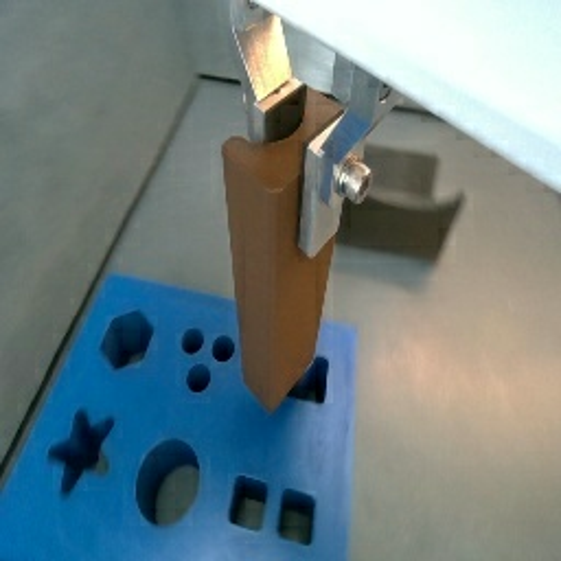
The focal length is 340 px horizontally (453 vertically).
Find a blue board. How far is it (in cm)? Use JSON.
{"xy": [150, 378], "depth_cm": 27.1}
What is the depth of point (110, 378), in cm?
27.1
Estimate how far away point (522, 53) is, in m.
0.062
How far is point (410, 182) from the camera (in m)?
0.434
